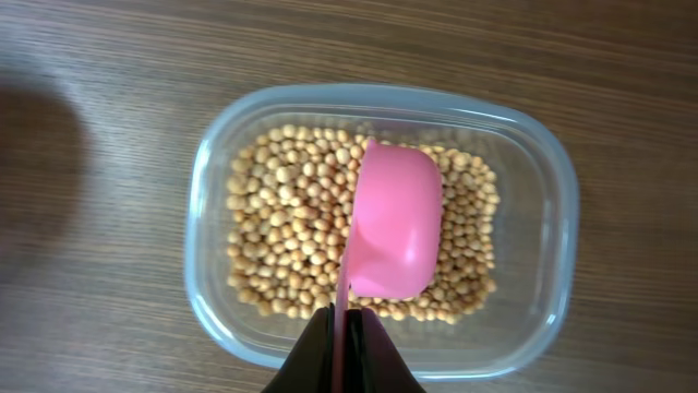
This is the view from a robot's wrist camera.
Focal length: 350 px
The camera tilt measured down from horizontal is 87°.
